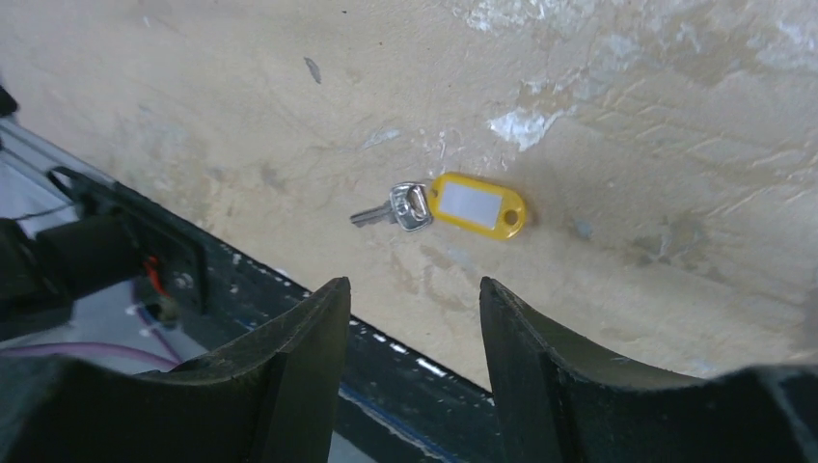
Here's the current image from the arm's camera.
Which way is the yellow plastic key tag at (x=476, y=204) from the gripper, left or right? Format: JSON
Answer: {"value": "right"}
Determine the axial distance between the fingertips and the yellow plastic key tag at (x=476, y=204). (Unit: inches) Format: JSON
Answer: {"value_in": 2.1}
